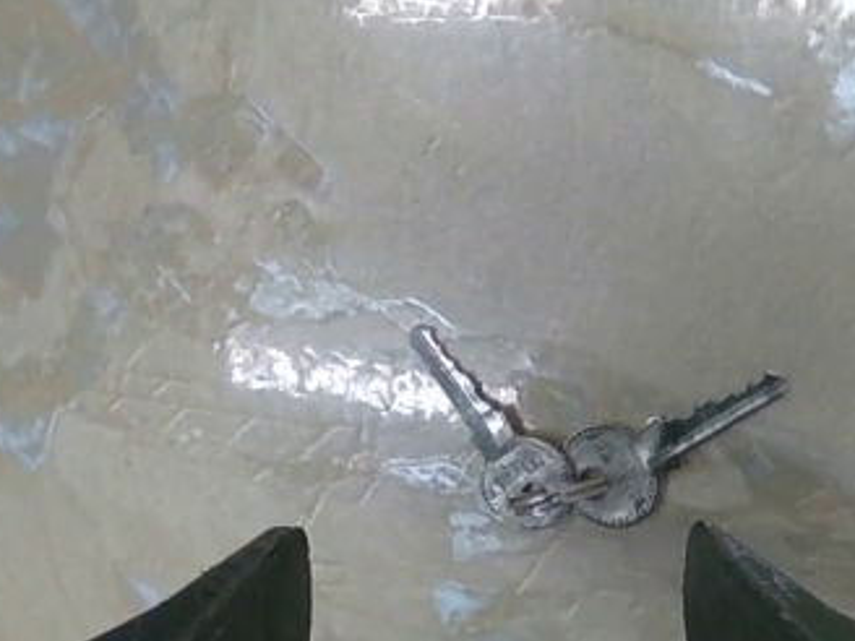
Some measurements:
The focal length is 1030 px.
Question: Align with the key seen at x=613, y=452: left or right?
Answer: Right

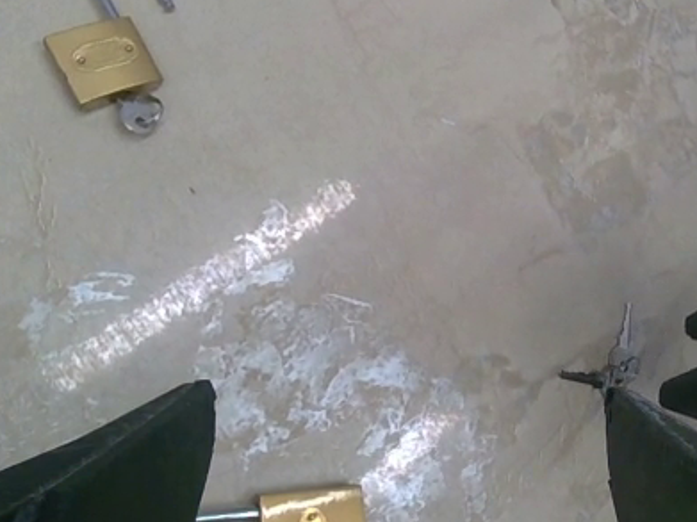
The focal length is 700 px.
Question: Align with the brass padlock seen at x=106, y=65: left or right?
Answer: Left

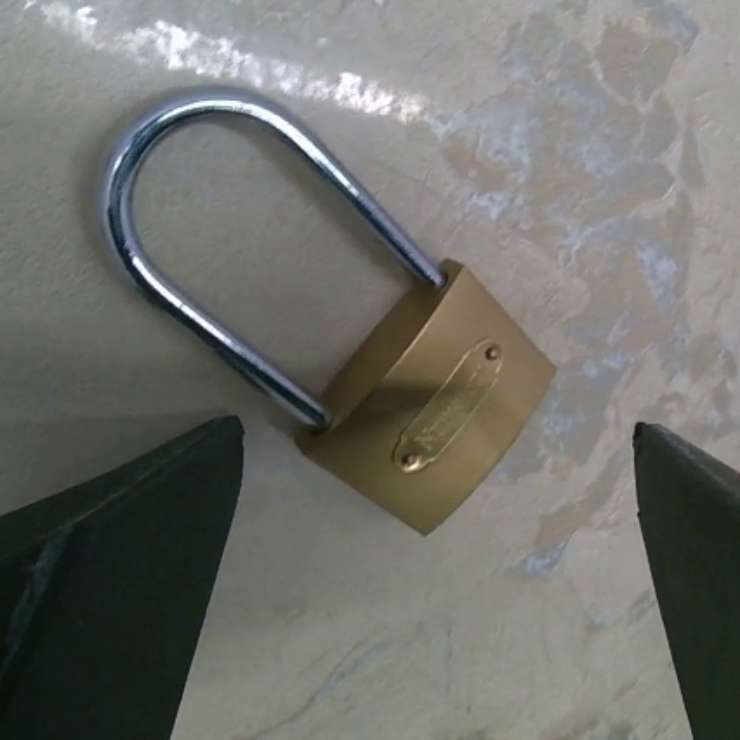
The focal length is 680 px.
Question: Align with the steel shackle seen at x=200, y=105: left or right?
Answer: Left

